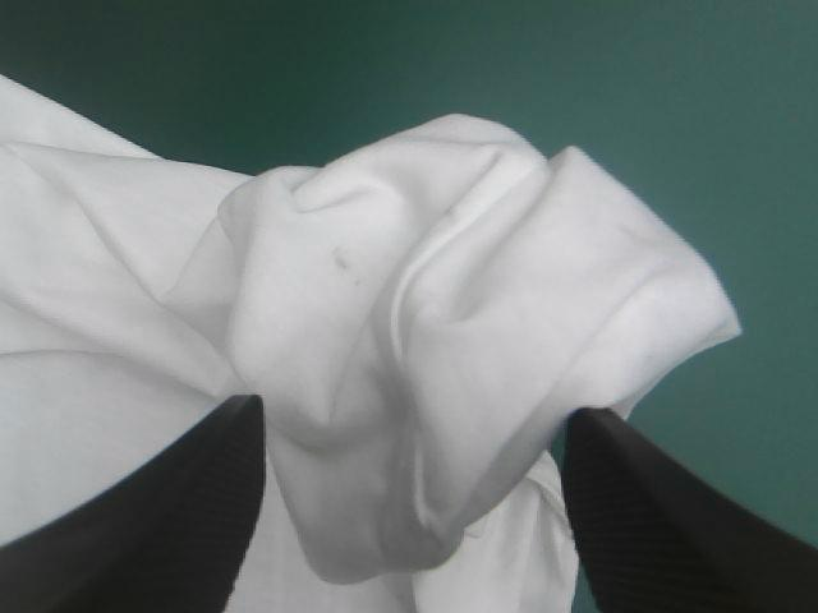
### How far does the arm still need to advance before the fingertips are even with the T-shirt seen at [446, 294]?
Approx. 0.9 cm.

